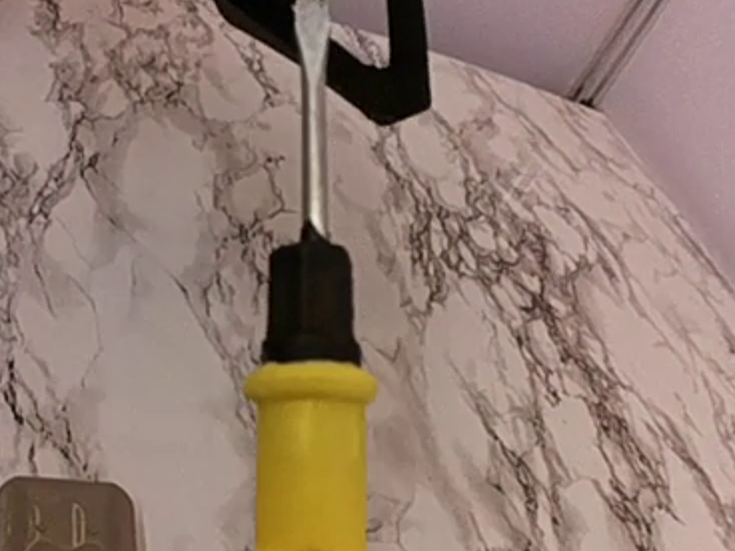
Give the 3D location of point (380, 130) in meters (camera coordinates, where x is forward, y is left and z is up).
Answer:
(0.513, -0.011, 0.109)

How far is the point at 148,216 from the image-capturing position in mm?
342

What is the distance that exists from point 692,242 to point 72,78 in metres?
0.592

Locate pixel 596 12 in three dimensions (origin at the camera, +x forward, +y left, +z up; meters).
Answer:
(0.813, -0.297, 0.336)

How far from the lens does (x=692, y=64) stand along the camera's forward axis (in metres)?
0.746

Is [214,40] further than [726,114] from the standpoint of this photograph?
No

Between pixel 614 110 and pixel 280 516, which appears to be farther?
pixel 614 110

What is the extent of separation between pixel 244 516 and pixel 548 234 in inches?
13.68

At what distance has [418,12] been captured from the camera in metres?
0.175

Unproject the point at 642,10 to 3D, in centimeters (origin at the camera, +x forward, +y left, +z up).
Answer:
(79.8, -35.6, 33.9)

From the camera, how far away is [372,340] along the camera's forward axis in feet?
1.155

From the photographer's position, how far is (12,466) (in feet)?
0.721

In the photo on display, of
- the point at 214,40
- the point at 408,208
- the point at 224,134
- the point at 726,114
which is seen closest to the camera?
the point at 224,134

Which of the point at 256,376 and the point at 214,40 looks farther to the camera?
the point at 214,40

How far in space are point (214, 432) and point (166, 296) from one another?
0.243 ft

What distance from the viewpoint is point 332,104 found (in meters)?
0.508

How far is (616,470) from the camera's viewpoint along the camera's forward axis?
36.9cm

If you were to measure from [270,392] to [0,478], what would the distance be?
0.591 ft

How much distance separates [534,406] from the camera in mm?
373

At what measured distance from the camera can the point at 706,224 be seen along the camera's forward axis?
2.340 ft

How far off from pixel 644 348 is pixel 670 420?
6.2 cm

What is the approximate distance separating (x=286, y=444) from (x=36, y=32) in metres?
0.439

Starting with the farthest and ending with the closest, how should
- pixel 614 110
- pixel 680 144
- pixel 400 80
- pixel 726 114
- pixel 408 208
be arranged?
pixel 614 110 → pixel 680 144 → pixel 726 114 → pixel 408 208 → pixel 400 80
